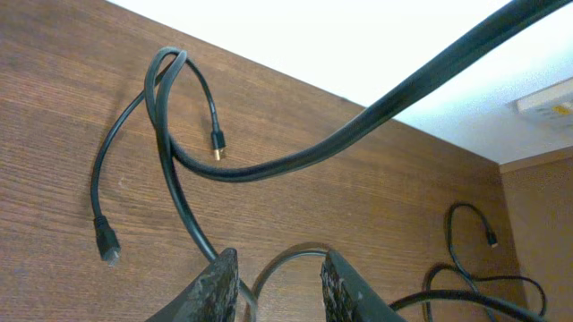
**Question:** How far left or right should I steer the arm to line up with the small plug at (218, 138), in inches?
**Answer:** left: 3.1

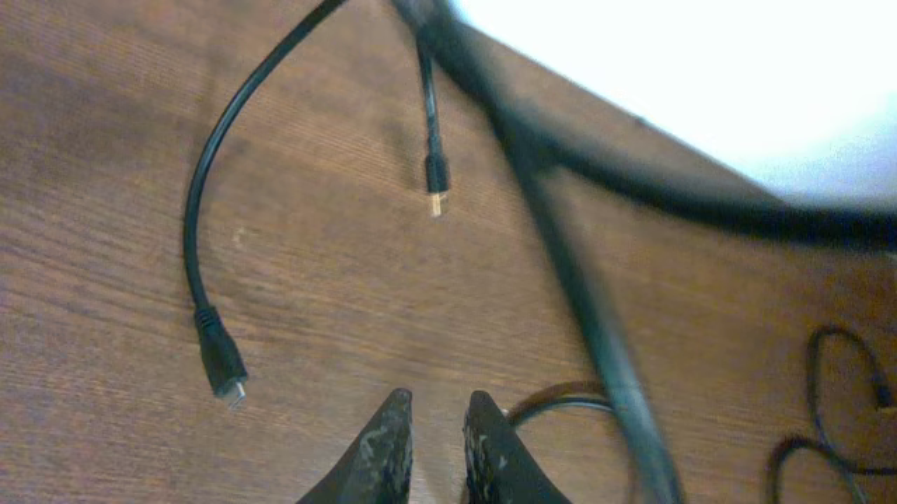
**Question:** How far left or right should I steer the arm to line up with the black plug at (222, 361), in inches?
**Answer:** left: 4.1

